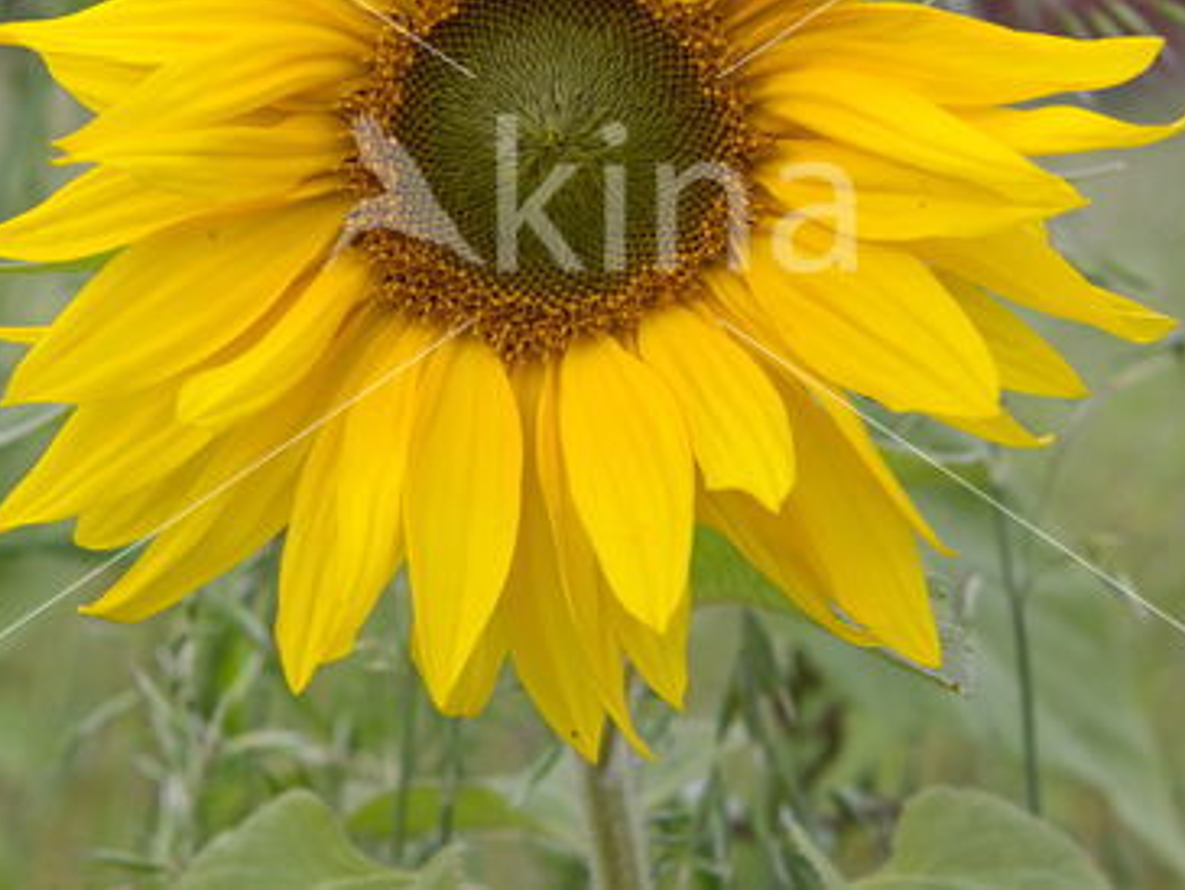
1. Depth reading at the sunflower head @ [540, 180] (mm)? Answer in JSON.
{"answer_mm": 582}
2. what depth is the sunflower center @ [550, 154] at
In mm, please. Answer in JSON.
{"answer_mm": 580}
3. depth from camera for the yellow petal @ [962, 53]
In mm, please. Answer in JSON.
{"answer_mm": 537}
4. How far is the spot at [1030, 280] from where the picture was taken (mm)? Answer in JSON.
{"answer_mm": 534}
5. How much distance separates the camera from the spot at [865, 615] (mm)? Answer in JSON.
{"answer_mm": 528}
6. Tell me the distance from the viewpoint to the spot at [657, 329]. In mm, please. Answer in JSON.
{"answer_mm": 560}
